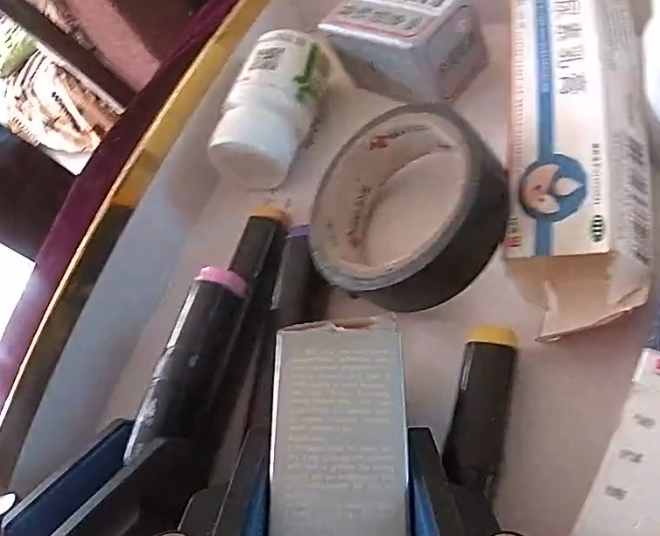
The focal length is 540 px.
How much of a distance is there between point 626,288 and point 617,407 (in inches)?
1.15

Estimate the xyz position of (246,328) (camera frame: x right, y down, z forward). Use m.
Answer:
(-0.025, 0.018, 0.157)

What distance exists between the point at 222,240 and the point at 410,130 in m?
0.081

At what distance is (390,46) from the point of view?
16.5cm

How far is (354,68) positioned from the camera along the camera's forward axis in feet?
0.627

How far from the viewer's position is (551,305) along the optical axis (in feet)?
0.413

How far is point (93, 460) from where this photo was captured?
13.0 centimetres

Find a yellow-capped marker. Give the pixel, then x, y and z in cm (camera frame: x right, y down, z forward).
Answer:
(481, 402), at (3.6, 3.1, 12.0)

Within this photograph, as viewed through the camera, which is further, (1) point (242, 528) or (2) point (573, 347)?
(2) point (573, 347)

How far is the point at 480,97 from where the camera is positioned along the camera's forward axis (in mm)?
176

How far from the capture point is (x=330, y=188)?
16.0 cm

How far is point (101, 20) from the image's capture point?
1097 millimetres

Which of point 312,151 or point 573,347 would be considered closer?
point 573,347

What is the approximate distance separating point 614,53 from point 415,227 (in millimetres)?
81

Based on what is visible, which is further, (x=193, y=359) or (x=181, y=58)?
(x=181, y=58)

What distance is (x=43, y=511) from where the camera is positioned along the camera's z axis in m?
0.117

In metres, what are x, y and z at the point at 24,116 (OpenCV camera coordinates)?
(-1.048, -0.544, 1.609)

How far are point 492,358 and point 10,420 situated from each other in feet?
0.481
